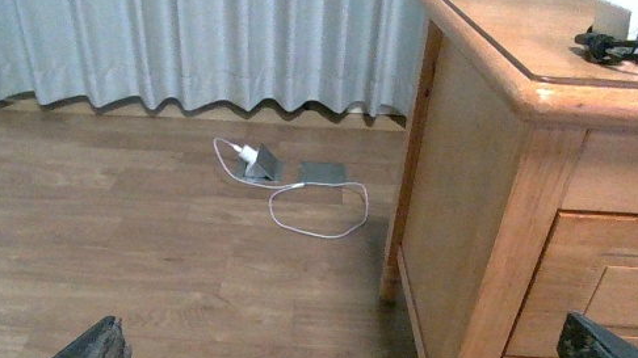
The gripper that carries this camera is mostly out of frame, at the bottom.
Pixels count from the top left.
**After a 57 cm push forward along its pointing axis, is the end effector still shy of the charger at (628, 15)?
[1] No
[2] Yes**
[1]

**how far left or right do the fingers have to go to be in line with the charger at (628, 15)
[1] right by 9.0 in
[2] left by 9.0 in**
[1]

